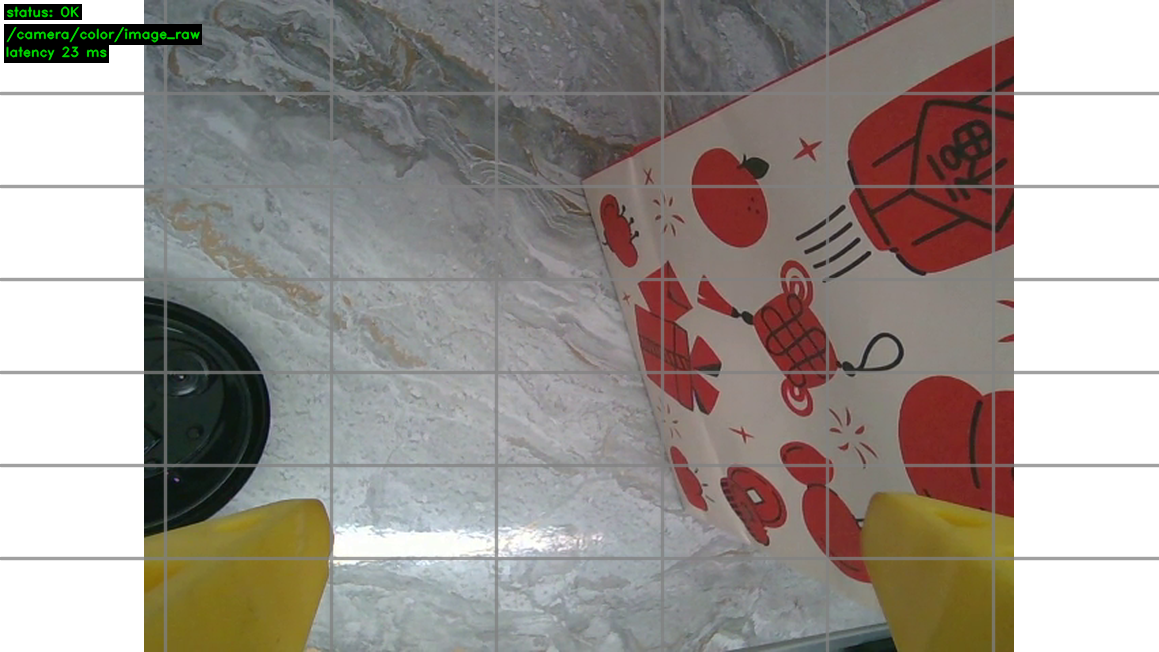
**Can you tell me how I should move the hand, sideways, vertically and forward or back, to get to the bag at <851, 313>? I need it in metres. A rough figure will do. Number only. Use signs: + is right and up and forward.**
(+0.08, +0.00, +0.09)

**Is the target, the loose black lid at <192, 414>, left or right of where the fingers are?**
left

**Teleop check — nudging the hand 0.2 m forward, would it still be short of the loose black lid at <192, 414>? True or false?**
False

